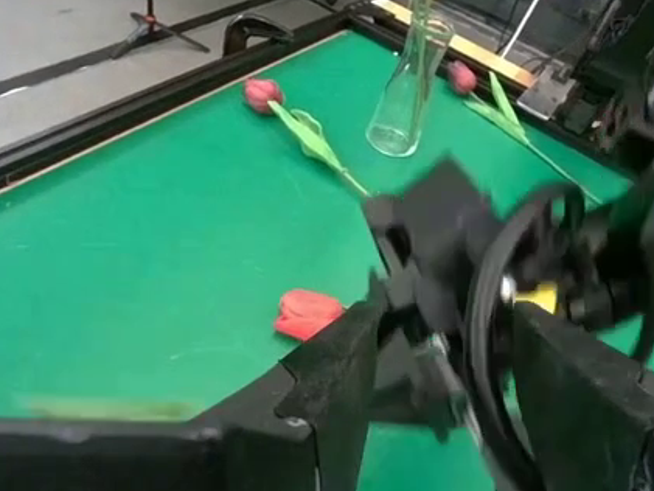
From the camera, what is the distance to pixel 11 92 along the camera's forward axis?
5.942 ft

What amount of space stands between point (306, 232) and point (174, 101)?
0.665ft

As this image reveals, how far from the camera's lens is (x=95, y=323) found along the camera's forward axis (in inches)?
13.81

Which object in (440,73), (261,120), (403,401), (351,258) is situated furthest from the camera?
(440,73)

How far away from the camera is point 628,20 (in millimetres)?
558

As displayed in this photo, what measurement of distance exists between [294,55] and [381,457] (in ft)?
1.681

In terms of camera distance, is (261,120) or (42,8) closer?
(261,120)

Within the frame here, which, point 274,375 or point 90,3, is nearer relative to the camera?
point 274,375

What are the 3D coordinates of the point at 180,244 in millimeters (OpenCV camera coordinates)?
(-113, -1, 409)

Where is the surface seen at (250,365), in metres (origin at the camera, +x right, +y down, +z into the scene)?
(-0.051, 0.082, 0.351)

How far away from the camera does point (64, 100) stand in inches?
72.49

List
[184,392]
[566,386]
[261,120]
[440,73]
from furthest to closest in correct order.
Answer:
[440,73]
[261,120]
[184,392]
[566,386]

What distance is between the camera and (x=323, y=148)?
0.504 metres

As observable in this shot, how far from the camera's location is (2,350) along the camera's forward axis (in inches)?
12.89

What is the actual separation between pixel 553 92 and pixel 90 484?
31.34 inches

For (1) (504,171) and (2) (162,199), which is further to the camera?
(1) (504,171)

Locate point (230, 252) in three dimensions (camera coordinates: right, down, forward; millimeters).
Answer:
(-76, 6, 415)

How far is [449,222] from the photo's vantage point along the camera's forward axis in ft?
0.582

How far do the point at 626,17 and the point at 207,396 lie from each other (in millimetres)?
618

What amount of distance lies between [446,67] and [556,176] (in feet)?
0.750

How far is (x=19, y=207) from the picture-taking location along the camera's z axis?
40.4 cm

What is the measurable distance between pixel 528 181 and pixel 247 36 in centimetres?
39.1

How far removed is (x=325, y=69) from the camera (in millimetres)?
648
